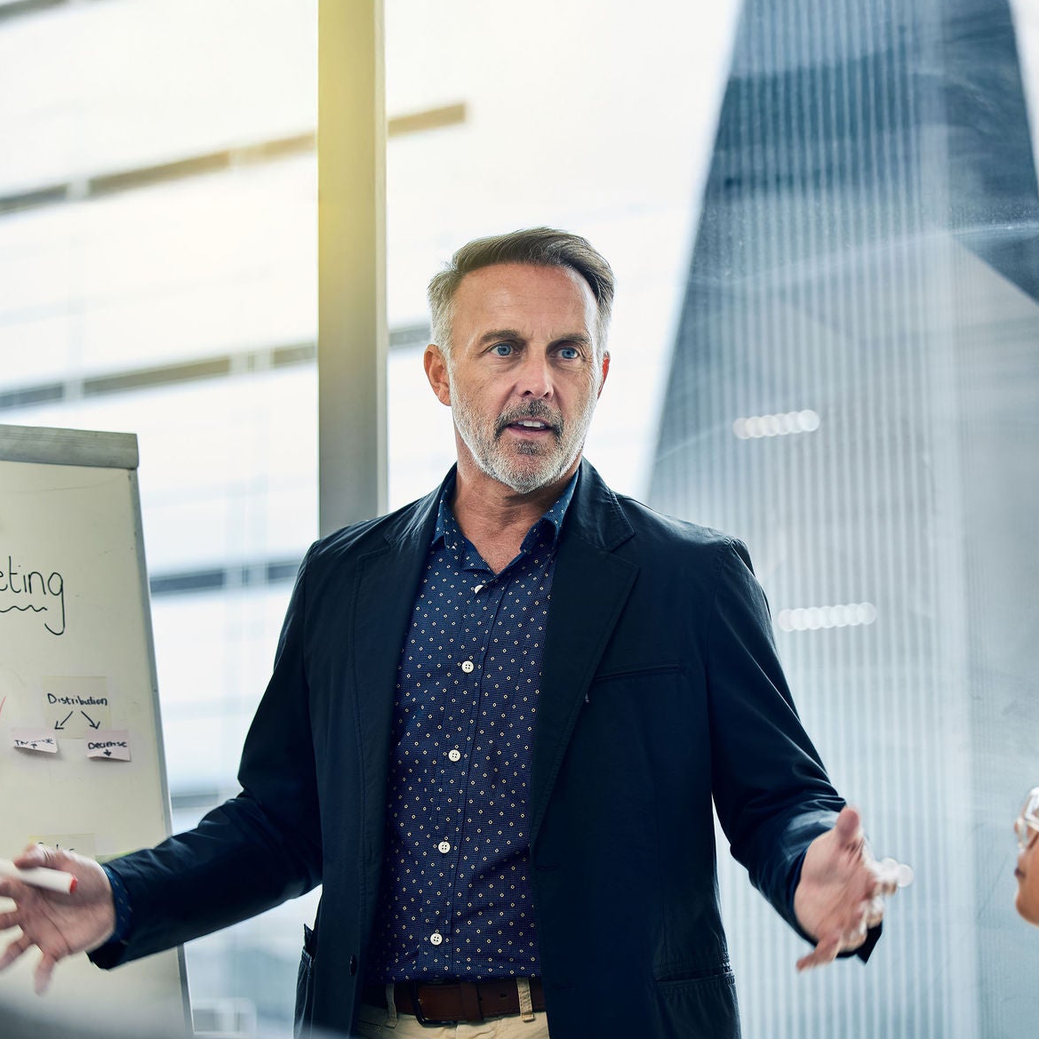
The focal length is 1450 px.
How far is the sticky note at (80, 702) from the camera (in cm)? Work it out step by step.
Opposite edges: (44, 706), (109, 706)
True size: about 11.8 cm
Size in the image = 109 - 44 = 65 px
Depth = focal length * true size / size in the image = 1450 * 11.8 / 65 = 263.2 cm
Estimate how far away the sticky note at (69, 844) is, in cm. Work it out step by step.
Opposite edges: (31, 840), (95, 840)
True size: about 11.5 cm
Size in the image = 95 - 31 = 64 px
Depth = focal length * true size / size in the image = 1450 * 11.5 / 64 = 260.5 cm
